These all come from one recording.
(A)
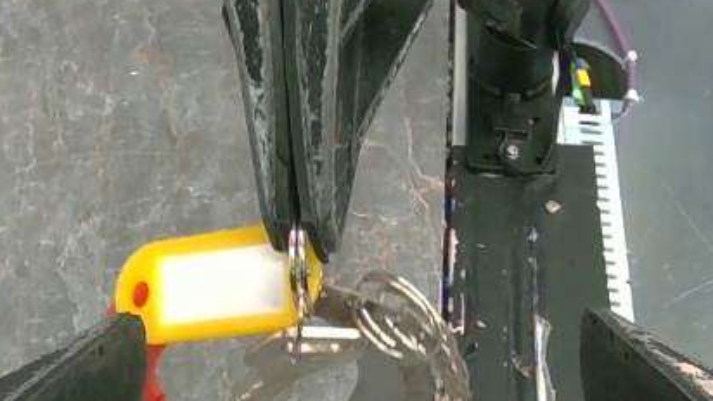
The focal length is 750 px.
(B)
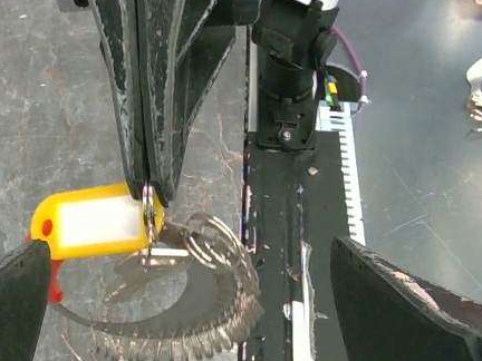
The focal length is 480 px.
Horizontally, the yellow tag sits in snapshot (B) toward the left.
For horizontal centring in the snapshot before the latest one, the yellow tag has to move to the right.
